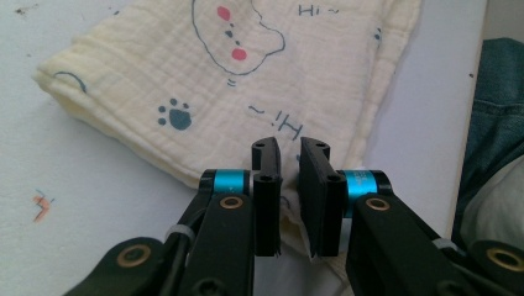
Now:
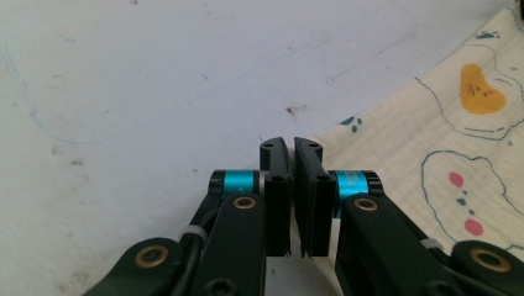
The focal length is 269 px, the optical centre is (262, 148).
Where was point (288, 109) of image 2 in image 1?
[18, 10]
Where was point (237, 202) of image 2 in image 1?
on the gripper
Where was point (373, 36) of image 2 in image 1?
out of view
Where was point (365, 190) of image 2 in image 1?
on the gripper
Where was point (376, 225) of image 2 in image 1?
on the gripper
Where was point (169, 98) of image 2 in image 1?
out of view
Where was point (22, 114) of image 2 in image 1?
out of view
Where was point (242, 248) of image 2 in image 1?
on the gripper
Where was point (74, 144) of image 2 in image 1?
out of view
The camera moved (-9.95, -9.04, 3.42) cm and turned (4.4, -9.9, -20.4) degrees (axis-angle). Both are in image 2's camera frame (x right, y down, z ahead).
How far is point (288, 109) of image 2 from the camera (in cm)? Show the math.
In image 1: (18, 10)
Lens distortion: small
Corrected for the turn = (18, 10) rotated by (-4.4, 9.9, 20.4) degrees = (147, -9)
Parallax in x = 147 − 288 = -141 px
Pixels from centre = 147 − 262 = -115 px
Depth = (focal length × move right − pixels from centre × move ahead) / parallax = (269 × (-9.95) − (-115) × 3.42) / (-141) = (-2676.55 − (-393.3)) / (-141) = -2283.25 / (-141) = 16.2 cm
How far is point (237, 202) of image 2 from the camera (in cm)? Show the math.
In image 1: it moves with the camera, so can't triangulate
Depth by eye ≈ 7.1 cm
